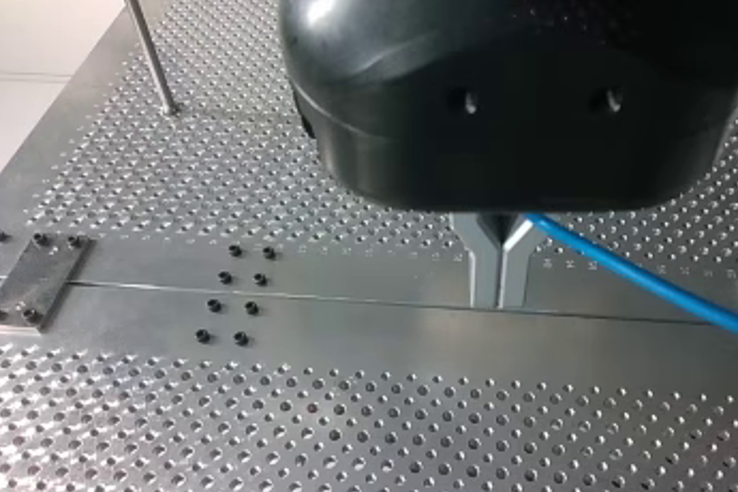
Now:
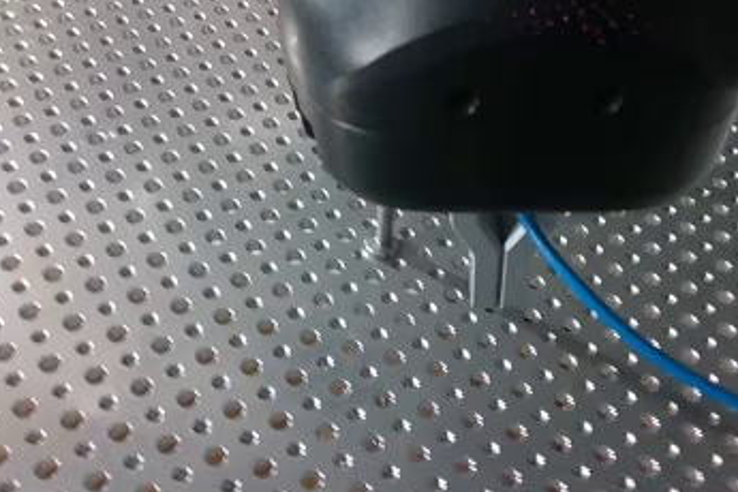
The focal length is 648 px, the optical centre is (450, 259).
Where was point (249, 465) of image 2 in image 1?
out of view
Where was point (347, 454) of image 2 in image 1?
out of view
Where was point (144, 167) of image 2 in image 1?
out of view
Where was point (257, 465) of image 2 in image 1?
out of view
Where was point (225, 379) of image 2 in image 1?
out of view
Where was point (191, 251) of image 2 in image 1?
out of view
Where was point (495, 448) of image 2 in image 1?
out of view
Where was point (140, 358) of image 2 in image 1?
out of view
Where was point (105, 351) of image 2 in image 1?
out of view
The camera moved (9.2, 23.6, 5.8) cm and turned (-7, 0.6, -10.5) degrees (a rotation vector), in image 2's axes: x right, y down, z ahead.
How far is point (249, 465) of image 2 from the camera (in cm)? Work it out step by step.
In image 1: out of view, so can't triangulate
Depth: about 26.7 cm
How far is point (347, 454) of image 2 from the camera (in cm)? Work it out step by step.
In image 1: out of view, so can't triangulate
Depth: about 27.5 cm
